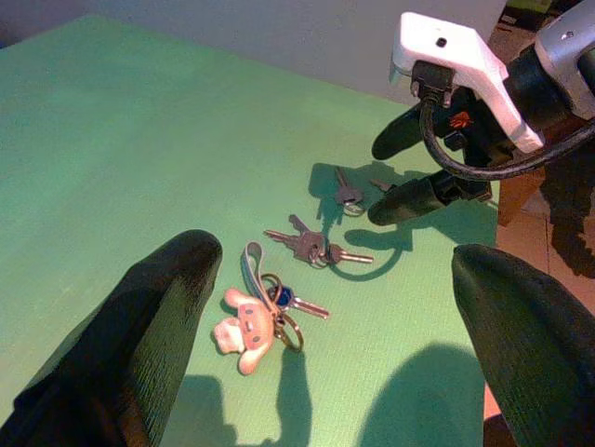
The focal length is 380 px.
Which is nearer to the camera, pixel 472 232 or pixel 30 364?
pixel 30 364

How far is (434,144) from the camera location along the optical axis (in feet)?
0.580

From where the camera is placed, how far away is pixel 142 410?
0.065 m

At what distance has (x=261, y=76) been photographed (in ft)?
1.510

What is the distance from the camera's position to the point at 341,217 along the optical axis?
0.327 meters

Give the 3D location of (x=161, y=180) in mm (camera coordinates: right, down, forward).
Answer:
(-125, -40, 332)

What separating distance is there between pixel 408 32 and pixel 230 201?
0.629 ft

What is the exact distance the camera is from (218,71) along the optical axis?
1.511ft

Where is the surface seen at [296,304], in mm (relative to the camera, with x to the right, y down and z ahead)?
(-5, 56, 269)

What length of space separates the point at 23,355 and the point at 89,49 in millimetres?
395

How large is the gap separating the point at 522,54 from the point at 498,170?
0.283 ft

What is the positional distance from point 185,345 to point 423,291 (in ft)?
0.786

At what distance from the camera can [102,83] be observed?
0.421m

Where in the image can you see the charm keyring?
[256,312]

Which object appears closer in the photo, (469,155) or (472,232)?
(469,155)

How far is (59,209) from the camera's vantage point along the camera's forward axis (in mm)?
299

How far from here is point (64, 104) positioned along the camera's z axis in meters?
0.389

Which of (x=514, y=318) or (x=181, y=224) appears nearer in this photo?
(x=514, y=318)
